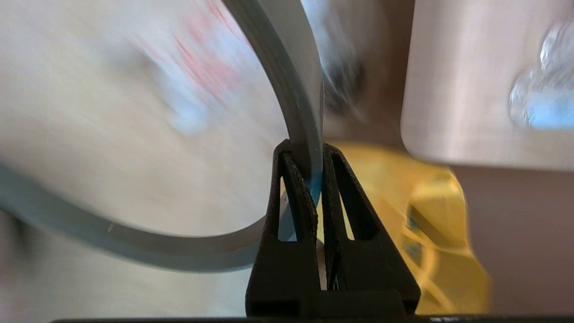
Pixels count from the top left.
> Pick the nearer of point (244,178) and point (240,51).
Point (240,51)
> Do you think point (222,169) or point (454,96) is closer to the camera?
Point (454,96)
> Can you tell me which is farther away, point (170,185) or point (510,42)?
Point (170,185)
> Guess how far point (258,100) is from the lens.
603 mm
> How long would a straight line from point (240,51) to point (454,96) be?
345 mm
